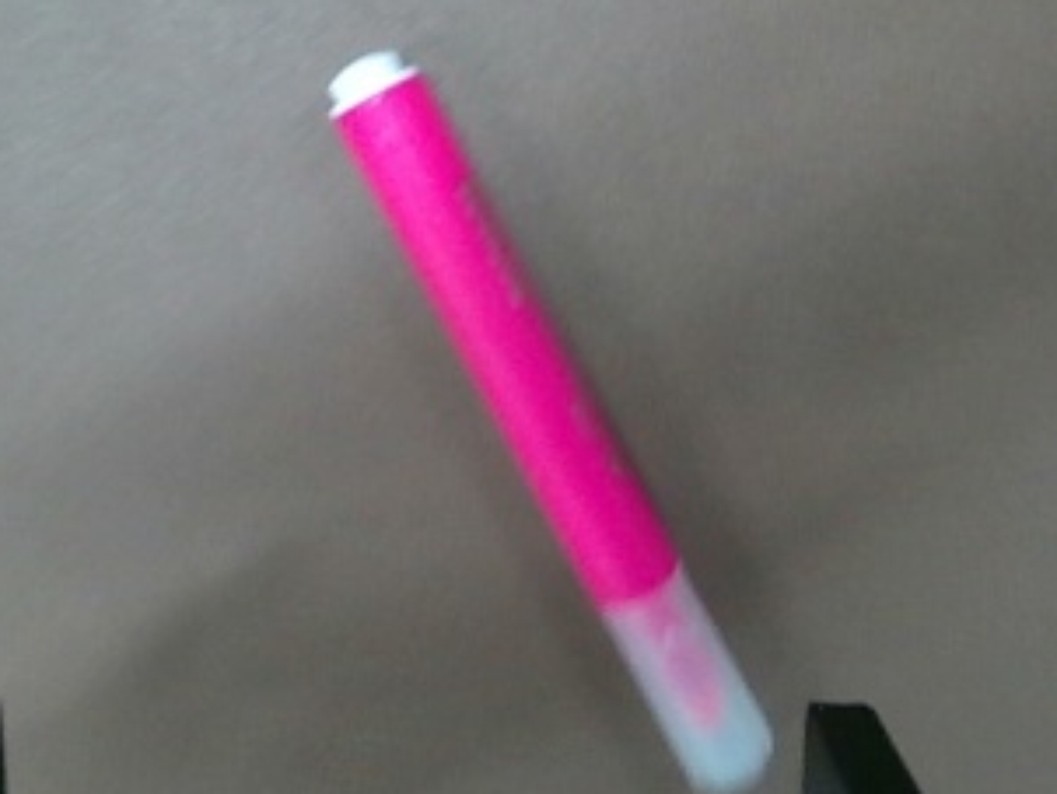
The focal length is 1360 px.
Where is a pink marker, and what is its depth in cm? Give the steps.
Location: (400, 138)
Edges: (357, 59), (746, 784)
Apparent size = √((746 - 357)² + (784 - 59)²) = 823 px
Real size ≈ 13.0 cm
Depth = focal length · real size / apparent size = 1360 · 13.0 / 823 = 21.5 cm
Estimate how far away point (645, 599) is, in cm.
21.1
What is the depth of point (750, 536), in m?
0.216
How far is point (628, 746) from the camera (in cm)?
21.6
